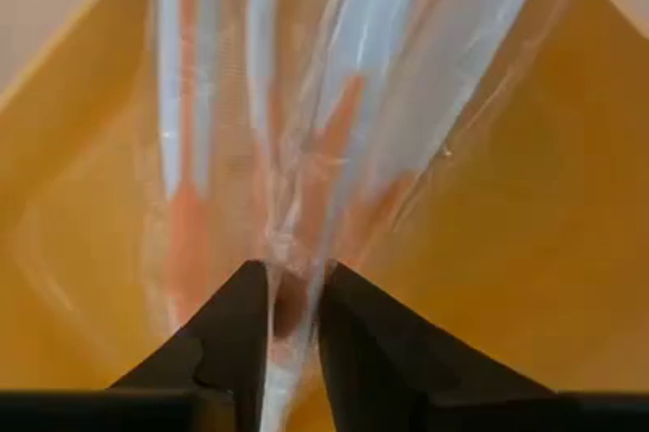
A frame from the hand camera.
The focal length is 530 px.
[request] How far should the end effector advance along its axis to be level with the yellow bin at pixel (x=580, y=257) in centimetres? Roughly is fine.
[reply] Estimated 4 cm.
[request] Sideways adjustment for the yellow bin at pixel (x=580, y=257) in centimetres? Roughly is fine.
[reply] 9 cm to the right or so.
